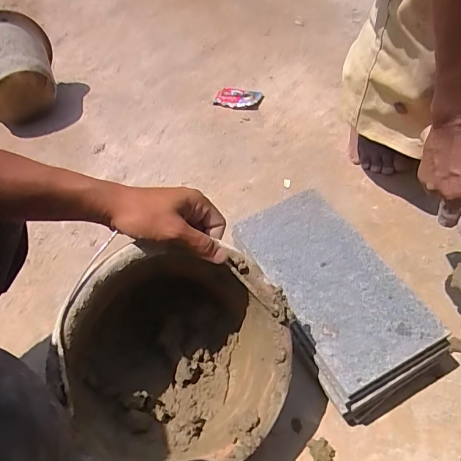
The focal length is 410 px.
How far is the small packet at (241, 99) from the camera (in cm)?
104.2
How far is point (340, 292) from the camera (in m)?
0.555
